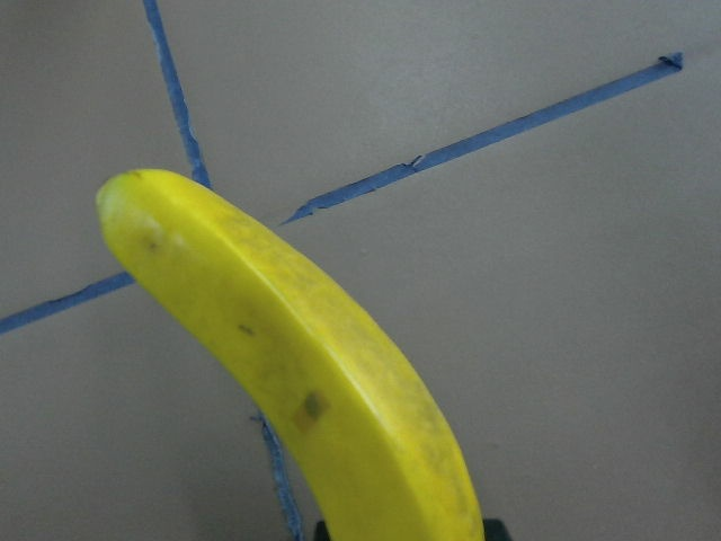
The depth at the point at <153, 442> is 29cm.
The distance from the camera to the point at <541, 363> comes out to 27cm.
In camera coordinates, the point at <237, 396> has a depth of 29cm.
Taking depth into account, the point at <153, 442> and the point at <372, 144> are 22cm apart.
